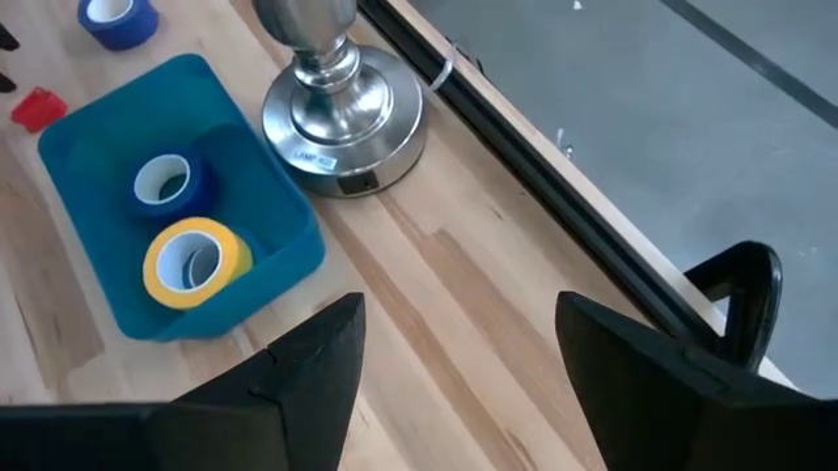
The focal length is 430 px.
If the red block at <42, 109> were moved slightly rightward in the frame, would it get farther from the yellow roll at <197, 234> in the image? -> No
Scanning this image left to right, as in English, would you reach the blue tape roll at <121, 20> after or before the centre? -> Before
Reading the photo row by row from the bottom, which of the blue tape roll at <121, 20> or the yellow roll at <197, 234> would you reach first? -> The yellow roll
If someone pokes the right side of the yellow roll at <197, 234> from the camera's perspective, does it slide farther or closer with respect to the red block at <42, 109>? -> Closer
